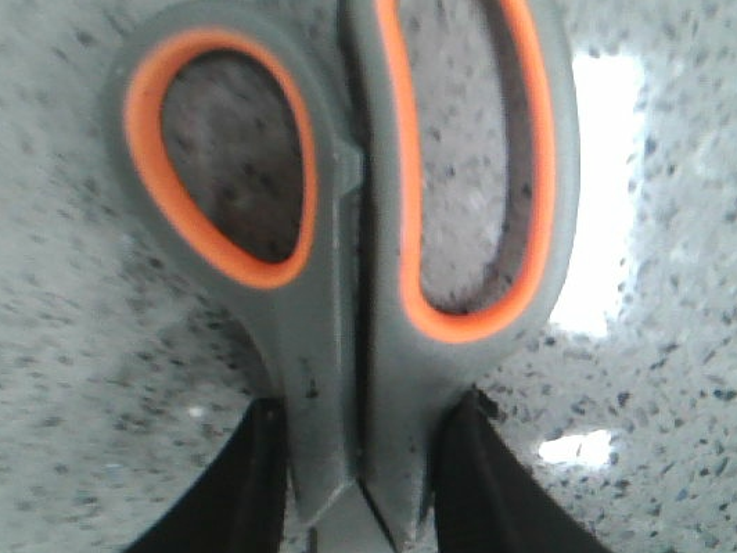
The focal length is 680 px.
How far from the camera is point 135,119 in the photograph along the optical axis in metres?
0.12

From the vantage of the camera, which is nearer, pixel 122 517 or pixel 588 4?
pixel 588 4

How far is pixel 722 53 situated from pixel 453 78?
4.5 cm

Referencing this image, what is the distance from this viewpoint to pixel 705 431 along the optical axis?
128mm

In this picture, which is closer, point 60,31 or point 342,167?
point 342,167

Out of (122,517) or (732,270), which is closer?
(732,270)

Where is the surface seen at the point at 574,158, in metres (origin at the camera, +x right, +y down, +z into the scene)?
(0.034, -0.019, 0.111)

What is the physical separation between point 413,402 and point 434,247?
0.105 ft

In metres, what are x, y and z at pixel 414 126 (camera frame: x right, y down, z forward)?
(0.007, -0.024, 0.108)

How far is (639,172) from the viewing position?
121 mm

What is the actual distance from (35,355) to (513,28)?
11.0 centimetres

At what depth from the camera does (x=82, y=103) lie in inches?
5.07

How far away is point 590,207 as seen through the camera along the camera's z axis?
123 millimetres

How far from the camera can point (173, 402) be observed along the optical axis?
13.8 centimetres

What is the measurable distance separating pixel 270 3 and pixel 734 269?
0.313ft

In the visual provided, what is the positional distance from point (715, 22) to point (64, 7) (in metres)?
0.12

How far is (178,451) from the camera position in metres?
0.14

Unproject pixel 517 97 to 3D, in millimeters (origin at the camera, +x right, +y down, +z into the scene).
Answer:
(26, -31, 120)

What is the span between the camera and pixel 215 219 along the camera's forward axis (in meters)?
0.13

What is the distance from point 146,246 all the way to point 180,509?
0.212ft

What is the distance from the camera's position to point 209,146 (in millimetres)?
127
